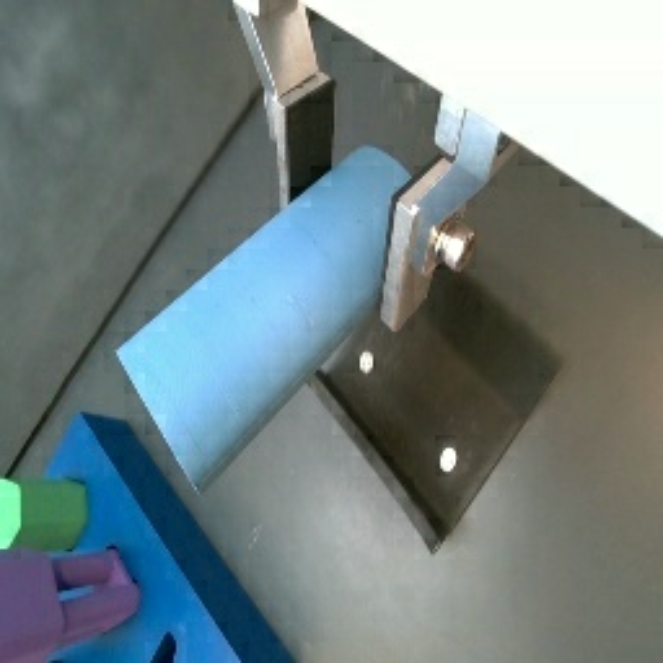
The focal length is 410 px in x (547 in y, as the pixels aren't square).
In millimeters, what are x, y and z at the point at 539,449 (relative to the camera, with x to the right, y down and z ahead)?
(137, 55, 255)

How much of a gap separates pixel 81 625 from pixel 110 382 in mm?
195

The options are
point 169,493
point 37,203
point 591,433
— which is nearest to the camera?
point 591,433

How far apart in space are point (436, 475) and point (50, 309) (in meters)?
0.372

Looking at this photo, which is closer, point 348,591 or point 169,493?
point 348,591

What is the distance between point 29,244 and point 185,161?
154 mm

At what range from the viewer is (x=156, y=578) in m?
0.277

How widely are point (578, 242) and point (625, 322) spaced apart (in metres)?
0.049

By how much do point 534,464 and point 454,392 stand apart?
0.059 meters

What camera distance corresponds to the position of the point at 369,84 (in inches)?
14.08

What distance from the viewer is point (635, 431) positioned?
0.240m

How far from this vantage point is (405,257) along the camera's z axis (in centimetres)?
12.1

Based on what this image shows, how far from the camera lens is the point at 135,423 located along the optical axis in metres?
0.373

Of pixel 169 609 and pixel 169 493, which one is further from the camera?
pixel 169 493

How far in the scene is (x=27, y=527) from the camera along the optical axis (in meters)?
0.269

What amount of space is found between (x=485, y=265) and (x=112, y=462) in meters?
0.302

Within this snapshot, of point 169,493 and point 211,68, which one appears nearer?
point 169,493

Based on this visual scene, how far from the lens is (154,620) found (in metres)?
0.271

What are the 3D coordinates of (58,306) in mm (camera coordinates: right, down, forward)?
(-258, -20, 392)

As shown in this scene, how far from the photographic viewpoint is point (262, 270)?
12.9 centimetres

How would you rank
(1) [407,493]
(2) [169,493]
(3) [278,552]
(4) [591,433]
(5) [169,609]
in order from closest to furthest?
(1) [407,493] < (4) [591,433] < (5) [169,609] < (3) [278,552] < (2) [169,493]

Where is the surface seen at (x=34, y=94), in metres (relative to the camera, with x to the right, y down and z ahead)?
(-0.250, -0.156, 0.348)

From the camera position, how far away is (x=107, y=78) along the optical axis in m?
0.358
